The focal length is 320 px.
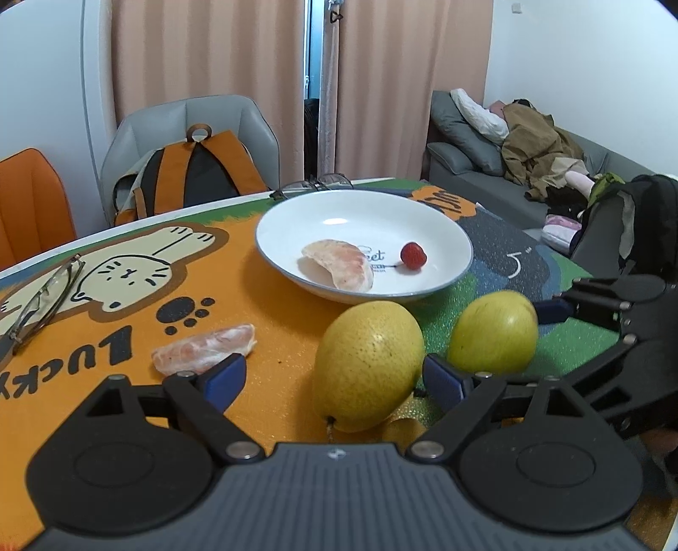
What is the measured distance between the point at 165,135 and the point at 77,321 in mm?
633

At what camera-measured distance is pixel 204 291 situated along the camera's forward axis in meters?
0.267

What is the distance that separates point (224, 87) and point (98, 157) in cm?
71.3

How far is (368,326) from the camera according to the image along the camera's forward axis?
0.156 m

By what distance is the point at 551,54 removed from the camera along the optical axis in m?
1.395

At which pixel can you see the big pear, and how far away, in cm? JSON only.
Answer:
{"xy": [368, 363], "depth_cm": 14.4}

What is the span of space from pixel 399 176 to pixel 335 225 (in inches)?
69.64

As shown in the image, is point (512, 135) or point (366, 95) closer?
point (366, 95)

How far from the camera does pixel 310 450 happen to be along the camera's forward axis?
60mm

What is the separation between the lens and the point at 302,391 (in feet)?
0.623

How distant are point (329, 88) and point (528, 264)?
1429mm

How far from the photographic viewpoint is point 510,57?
167.9cm

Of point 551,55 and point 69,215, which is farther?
point 551,55

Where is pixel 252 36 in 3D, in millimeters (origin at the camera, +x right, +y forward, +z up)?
(-373, 1066, 1115)

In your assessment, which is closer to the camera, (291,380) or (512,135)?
(291,380)

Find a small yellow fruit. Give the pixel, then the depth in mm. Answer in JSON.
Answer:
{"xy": [405, 429], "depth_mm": 156}

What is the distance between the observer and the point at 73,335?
205mm

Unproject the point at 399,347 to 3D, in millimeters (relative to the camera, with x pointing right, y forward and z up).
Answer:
(32, 152, -32)

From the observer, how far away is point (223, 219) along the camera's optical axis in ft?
1.277
